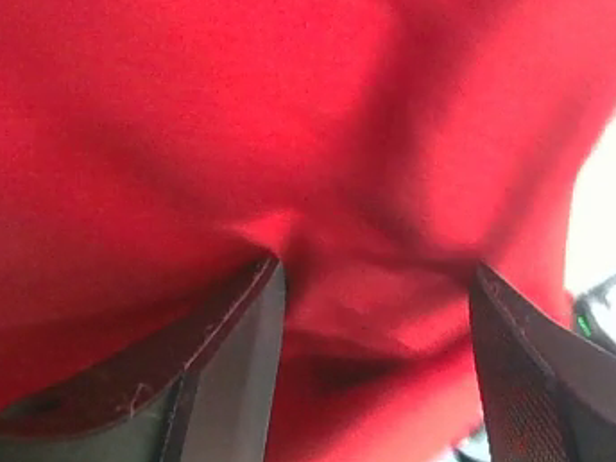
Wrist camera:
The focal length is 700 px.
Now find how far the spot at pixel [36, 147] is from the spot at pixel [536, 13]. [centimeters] About 8.9cm
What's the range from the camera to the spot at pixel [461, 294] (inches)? About 5.9in
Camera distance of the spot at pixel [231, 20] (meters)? About 0.110m
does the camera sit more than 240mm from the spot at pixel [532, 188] No
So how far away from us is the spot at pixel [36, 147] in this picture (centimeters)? About 11.0cm
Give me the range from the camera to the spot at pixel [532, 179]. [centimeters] About 14.1cm
